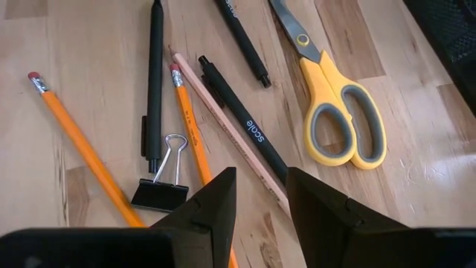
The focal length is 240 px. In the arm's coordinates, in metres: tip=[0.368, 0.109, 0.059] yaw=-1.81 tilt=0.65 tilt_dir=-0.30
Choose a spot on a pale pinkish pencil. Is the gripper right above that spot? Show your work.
Pale pinkish pencil: at (248, 155)
Spot straight below the gripper: (252, 187)
Offset right in the image ≈ -0.003 m
Offset up in the image ≈ 0.022 m
Image right, in the arm's axes = (cos(yaw), sin(yaw)) = (cos(-1.81), sin(-1.81)) = (-0.237, -0.972)
Image up, in the arm's axes = (-sin(yaw), cos(yaw)) = (0.972, -0.237)
Move = offset right * image right + offset up * image up = -0.003 * (-0.237, -0.972) + 0.022 * (0.972, -0.237) = (0.022, -0.002) m
Goal = tip + move = (0.368, 0.109) + (0.022, -0.002) = (0.390, 0.107) m
Length of the move = sqrt(0.022^2 + (-0.002)^2) = 0.022 m
Lined up (within 0.02 m)? 0.022 >= 0.02, so no
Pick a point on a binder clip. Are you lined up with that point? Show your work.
Binder clip: at (159, 196)
Spot straight below the gripper: (252, 187)
Offset right in the image ≈ -0.062 m
Offset up in the image ≈ -0.007 m
Image right, in the arm's axes = (cos(yaw), sin(yaw)) = (cos(-1.81), sin(-1.81)) = (-0.237, -0.972)
Image up, in the arm's axes = (-sin(yaw), cos(yaw)) = (0.972, -0.237)
Move = offset right * image right + offset up * image up = -0.062 * (-0.237, -0.972) + (-0.007) * (0.972, -0.237) = (0.008, 0.062) m
Goal = tip + move = (0.368, 0.109) + (0.008, 0.062) = (0.376, 0.171) m
Length of the move = sqrt(0.008^2 + 0.062^2) = 0.063 m
Lined up (within 0.02 m)? 0.063 >= 0.02, so no
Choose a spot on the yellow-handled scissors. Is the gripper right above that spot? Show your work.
Yellow-handled scissors: at (331, 86)
Spot straight below the gripper: (252, 187)
Offset right in the image ≈ 0.061 m
Offset up in the image ≈ 0.076 m
Image right, in the arm's axes = (cos(yaw), sin(yaw)) = (cos(-1.81), sin(-1.81)) = (-0.237, -0.972)
Image up, in the arm's axes = (-sin(yaw), cos(yaw)) = (0.972, -0.237)
Move = offset right * image right + offset up * image up = 0.061 * (-0.237, -0.972) + 0.076 * (0.972, -0.237) = (0.059, -0.077) m
Goal = tip + move = (0.368, 0.109) + (0.059, -0.077) = (0.427, 0.032) m
Length of the move = sqrt(0.059^2 + (-0.077)^2) = 0.097 m
Lined up (within 0.02 m)? 0.097 >= 0.02, so no
